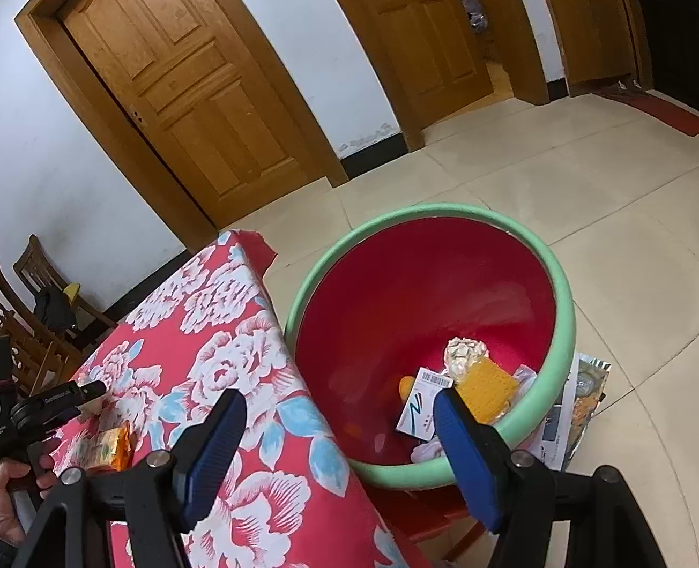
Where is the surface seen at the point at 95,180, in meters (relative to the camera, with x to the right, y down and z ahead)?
(-1.378, -0.601, 1.343)

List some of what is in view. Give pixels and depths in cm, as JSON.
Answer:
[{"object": "bin", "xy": [445, 322], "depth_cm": 41.8}]

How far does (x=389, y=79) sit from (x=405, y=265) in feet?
4.673

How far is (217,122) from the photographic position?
61.77 inches

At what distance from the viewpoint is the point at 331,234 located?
4.617 ft

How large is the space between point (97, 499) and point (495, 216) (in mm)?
300

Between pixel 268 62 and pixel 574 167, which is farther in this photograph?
pixel 268 62

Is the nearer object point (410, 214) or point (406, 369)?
point (410, 214)

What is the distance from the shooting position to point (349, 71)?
1319 mm

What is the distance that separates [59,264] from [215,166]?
1.272 m

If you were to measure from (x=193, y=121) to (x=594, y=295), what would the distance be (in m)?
1.968

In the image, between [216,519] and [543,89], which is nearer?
[216,519]

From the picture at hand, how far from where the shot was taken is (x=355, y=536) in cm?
12.4

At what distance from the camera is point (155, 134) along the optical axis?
152.6 cm

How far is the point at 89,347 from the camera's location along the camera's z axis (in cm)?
188.5

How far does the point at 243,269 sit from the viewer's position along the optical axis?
349 millimetres

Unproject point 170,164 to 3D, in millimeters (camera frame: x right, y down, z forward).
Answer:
(-1054, -737, 1669)

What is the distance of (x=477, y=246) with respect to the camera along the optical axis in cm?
29.8
